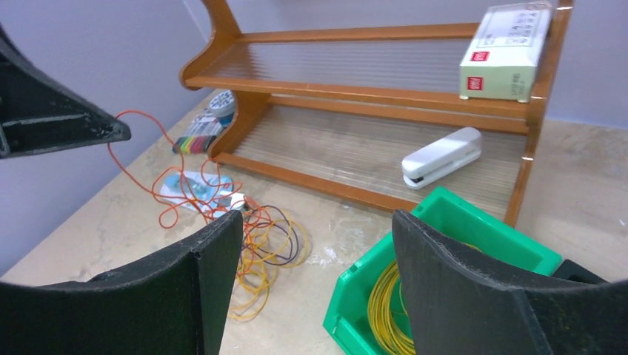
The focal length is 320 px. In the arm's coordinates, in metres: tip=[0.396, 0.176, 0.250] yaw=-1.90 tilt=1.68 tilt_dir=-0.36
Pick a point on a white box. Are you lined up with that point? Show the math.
White box: at (500, 61)
Spot straight below the gripper: below the picture
Offset right in the picture ~ 0.140 m
Offset up in the picture ~ 0.153 m
Picture right, in the arm's axes = (cos(yaw), sin(yaw)) = (cos(-1.90), sin(-1.90)) = (-0.323, -0.946)
Picture up, in the arm's axes = (-sin(yaw), cos(yaw)) = (0.946, -0.323)
Move = offset right * picture right + offset up * picture up = 0.140 * (-0.323, -0.946) + 0.153 * (0.946, -0.323) = (0.100, -0.182) m
Goal = tip + move = (0.396, 0.176) + (0.100, -0.182) = (0.496, -0.006) m
Distance to move = sqrt(0.100**2 + (-0.182)**2) = 0.208 m
Lined up (within 0.02 m)? 0.208 >= 0.02, so no
